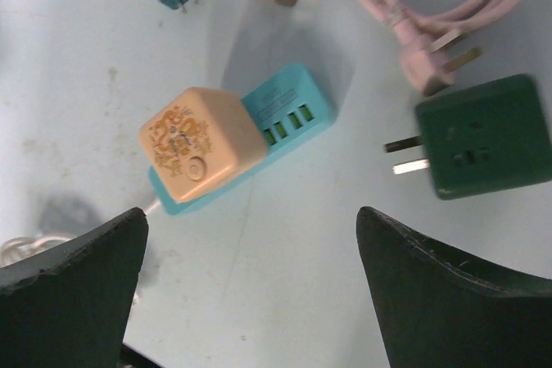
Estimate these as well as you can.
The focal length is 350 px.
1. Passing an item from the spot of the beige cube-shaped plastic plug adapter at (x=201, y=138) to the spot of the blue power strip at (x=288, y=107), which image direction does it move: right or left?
right
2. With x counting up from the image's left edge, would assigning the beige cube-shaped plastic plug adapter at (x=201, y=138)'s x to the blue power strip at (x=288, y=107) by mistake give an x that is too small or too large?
too small
